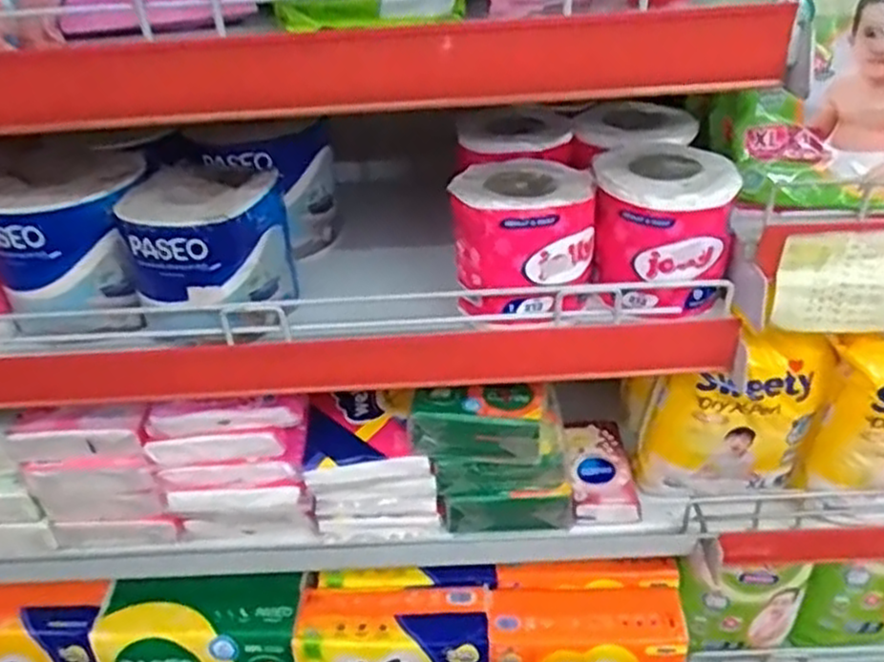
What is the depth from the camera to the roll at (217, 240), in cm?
51.2
